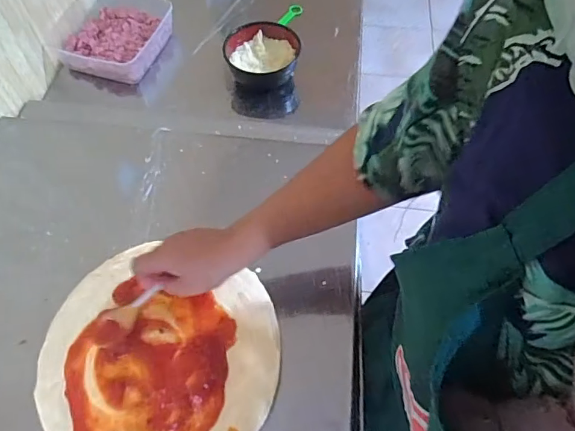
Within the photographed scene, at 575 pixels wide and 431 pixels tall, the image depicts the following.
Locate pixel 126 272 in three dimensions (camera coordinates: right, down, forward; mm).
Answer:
(-213, 74, 611)

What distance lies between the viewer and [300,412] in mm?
767

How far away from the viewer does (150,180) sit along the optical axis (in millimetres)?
690

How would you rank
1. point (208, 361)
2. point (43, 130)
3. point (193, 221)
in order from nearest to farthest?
point (208, 361) → point (193, 221) → point (43, 130)

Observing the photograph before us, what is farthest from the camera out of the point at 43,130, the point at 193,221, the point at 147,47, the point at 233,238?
the point at 147,47

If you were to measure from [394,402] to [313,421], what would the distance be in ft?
1.015

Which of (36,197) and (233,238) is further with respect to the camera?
(36,197)

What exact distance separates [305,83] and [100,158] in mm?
525

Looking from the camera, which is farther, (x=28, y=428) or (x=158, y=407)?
(x=28, y=428)

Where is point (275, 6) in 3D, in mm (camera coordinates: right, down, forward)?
(-28, -484, 1017)

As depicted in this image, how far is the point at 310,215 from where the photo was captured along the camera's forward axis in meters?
0.493

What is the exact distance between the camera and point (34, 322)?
0.815 metres

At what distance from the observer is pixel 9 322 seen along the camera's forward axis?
0.789 metres

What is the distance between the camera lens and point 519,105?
212 mm

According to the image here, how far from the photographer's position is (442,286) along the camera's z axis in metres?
0.281

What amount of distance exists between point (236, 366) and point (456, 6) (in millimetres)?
2039

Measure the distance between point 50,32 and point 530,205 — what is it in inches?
36.04

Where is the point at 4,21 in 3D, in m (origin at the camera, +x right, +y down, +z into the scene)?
(-0.471, -0.323, 0.719)

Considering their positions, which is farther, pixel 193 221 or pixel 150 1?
pixel 150 1

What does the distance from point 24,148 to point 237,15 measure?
0.523 meters

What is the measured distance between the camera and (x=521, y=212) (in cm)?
21.5

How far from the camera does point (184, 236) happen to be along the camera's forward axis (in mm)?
535

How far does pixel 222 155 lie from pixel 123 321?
0.279 m
